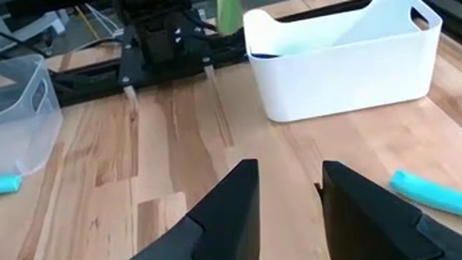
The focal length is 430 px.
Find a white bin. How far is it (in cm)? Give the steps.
Pixel: (345, 62)
Opposite edges: (253, 69), (439, 35)
Size in the image = √((439 − 253)² + (69 − 35)²) = 189 px
True size ≈ 18.4 cm
Depth = focal length × true size ÷ size in the image = 430 × 18.4 ÷ 189 = 41.9 cm
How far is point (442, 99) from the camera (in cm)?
44.8
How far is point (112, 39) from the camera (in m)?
0.708
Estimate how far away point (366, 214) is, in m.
0.075
